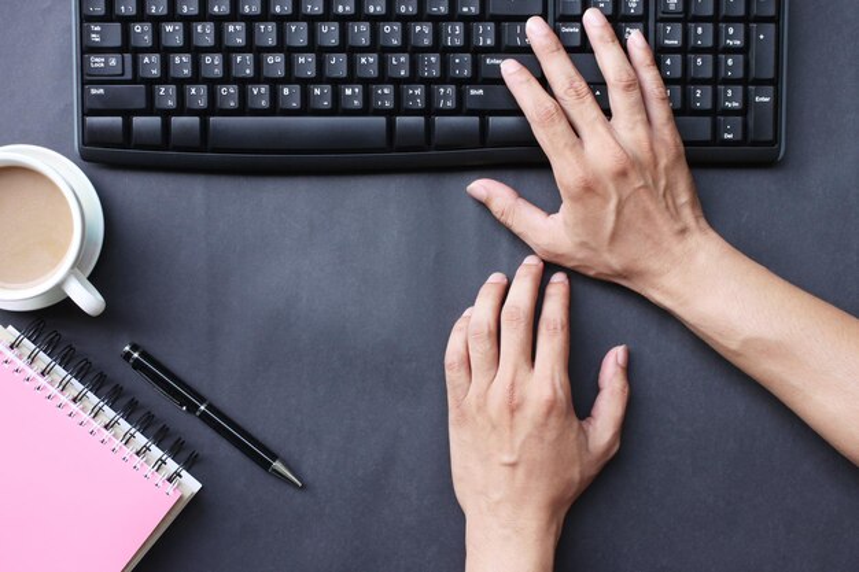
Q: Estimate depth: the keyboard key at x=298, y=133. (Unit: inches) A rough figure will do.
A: 32 in from the camera.
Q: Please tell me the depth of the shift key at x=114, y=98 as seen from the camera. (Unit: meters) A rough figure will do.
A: I'd estimate 0.80 m.
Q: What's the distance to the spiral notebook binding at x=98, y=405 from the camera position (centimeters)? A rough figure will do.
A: It's about 83 cm away.
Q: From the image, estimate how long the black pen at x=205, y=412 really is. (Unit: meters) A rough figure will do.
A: Roughly 0.14 m at its longest.
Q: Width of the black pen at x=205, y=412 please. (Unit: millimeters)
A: Maybe 12 mm.
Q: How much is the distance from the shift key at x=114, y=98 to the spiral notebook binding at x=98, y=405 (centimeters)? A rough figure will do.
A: It's about 19 cm.
